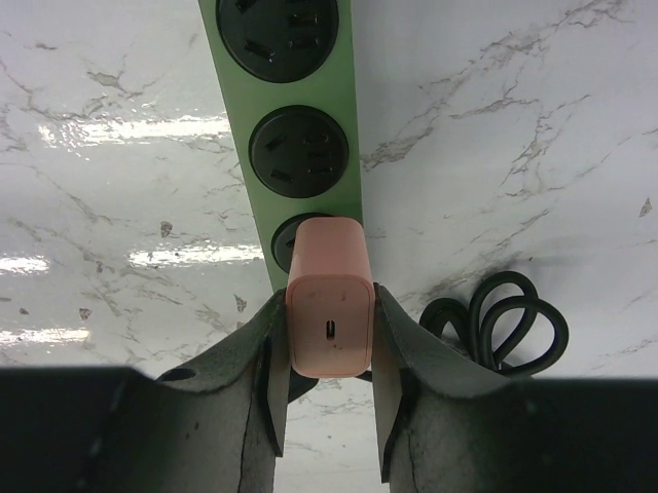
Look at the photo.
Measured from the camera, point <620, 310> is 26.1 cm away.
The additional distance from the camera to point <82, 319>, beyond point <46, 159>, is 6.3 cm.
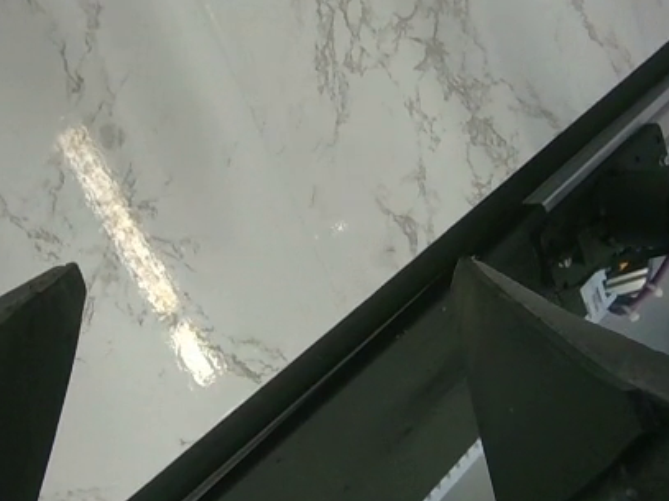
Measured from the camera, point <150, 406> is 33.8 cm away.
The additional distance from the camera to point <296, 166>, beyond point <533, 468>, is 27.0 cm.
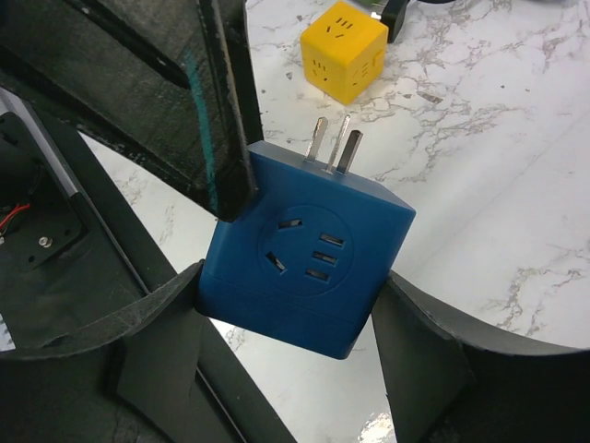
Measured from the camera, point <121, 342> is 7.3 cm away.
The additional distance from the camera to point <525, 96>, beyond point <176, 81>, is 26.0 cm.
